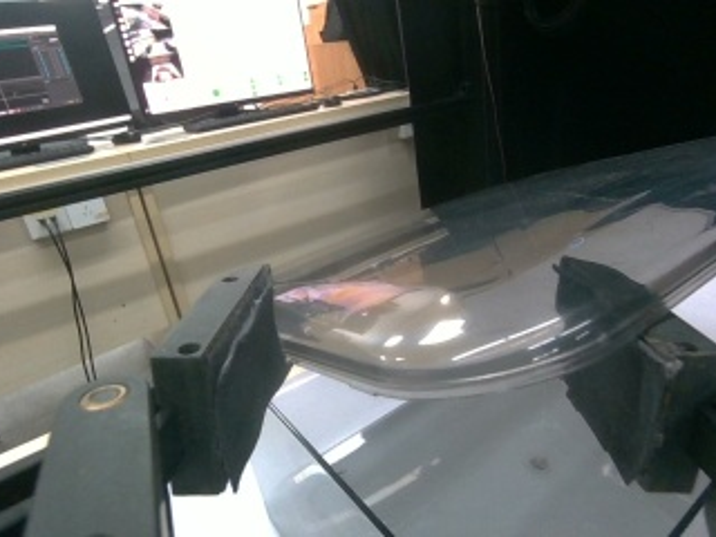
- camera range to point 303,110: 160cm
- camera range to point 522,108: 137cm
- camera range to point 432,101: 131cm
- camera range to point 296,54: 170cm
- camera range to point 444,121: 134cm
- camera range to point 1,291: 113cm
